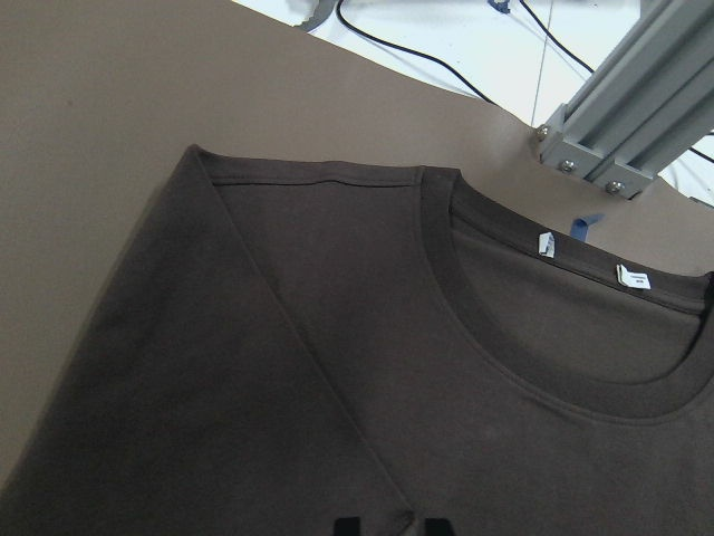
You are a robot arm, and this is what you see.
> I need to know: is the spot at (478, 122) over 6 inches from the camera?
yes
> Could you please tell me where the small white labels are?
Inside the shirt's neckline
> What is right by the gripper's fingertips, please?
The fingertips are right by some dark fabric, near a seam.
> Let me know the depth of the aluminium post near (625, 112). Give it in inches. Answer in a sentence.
The camera is 10.9 inches from the aluminium post near (625, 112).
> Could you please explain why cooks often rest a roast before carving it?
Resting lets the meat hold on to more of its juices when it is cut.
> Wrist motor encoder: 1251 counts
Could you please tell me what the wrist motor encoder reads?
1251 counts
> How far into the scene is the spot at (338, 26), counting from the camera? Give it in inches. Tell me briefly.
Roughly 19.2 inches.
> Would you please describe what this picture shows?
A dark crew-neck T-shirt lies on a brown surface, with a silver metal post and some black cables behind it and two gripper fingertips at the bottom edge.
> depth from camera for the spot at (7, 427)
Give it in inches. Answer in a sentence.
The spot at (7, 427) sits about 7.5 inches away.
